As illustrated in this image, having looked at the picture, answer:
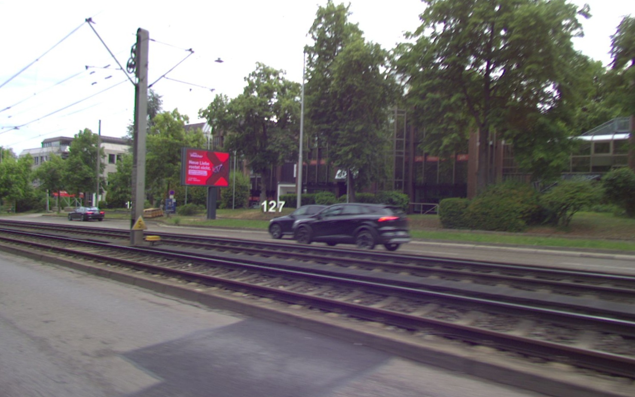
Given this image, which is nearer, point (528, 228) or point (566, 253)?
point (566, 253)

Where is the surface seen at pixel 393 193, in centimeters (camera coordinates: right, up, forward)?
(559, 35, 3165)

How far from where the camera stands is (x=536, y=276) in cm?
867

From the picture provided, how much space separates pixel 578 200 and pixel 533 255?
226 inches

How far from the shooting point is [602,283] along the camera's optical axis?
314 inches

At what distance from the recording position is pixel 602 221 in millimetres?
21498

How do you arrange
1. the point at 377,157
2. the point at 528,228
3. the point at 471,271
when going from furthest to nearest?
the point at 377,157, the point at 528,228, the point at 471,271

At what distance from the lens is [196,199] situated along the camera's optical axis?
1945 inches

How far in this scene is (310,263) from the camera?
10619 mm

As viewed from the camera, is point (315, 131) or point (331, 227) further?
point (315, 131)

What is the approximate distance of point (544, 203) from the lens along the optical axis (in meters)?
20.9

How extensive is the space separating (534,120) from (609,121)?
85.7 ft

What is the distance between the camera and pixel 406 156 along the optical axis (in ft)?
113

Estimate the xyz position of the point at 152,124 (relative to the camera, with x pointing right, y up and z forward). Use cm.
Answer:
(-2356, 1021, 6050)

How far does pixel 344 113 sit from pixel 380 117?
248 cm

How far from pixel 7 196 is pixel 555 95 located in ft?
238

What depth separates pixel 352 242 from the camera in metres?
13.8

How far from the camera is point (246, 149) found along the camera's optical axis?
112 ft

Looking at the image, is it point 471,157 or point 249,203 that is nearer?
point 471,157

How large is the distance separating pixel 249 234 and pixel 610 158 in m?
26.2

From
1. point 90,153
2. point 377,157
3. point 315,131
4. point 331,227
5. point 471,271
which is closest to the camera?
point 471,271

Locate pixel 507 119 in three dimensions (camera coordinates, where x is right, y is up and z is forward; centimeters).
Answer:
(961, 390, 2195)

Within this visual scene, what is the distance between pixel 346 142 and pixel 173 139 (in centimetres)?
1819
